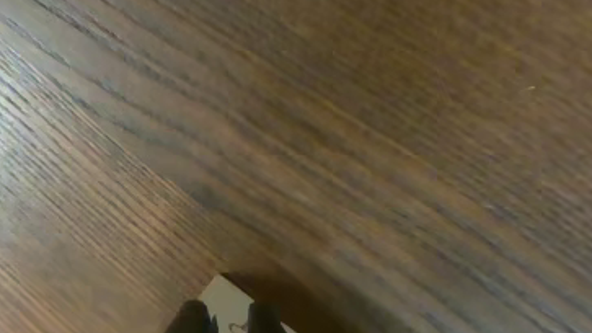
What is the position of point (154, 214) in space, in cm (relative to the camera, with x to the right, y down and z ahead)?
(-3.8, 1.3, 13.8)

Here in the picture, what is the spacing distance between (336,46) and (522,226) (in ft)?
0.188

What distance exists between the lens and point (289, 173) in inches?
5.15

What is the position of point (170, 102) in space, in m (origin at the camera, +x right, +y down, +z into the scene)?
(-0.032, -0.016, 0.132)

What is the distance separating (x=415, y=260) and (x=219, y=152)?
53mm

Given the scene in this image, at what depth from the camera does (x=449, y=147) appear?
0.124 meters

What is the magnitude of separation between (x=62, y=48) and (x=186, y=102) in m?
0.038

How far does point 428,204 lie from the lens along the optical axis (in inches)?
5.01

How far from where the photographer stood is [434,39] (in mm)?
121

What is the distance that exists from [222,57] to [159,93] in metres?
0.019

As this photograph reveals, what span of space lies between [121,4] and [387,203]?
82mm

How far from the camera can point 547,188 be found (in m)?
0.123

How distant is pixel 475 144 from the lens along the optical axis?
123 millimetres

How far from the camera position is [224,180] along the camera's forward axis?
0.437ft

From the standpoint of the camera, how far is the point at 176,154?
5.27 inches

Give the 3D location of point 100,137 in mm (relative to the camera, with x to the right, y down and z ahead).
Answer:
(-53, -8, 136)

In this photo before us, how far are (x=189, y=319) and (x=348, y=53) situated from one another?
0.070 metres

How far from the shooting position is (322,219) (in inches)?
5.18
